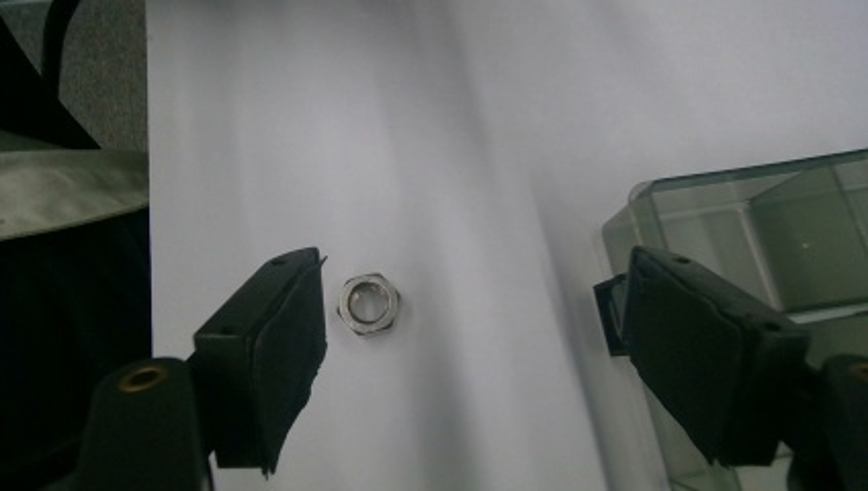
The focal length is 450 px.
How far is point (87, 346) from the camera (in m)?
0.20
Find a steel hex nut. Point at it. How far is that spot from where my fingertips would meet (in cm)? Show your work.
Where the fingertips would meet: at (468, 271), depth ≈ 11.2 cm
Steel hex nut: at (371, 305), depth ≈ 16.9 cm
Ahead = object depth − fingertip depth = 16.9 − 11.2 = 5.7 cm
Right of the fingertips ≈ -3.2 cm
Down from the fingertips ≈ 1.6 cm
Straight-line distance = √(ahead² + right² + down²) = √(5.7² + (-3.2)² + 1.6²) = 6.7 cm
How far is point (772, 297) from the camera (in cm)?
17.5
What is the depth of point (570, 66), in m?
0.20
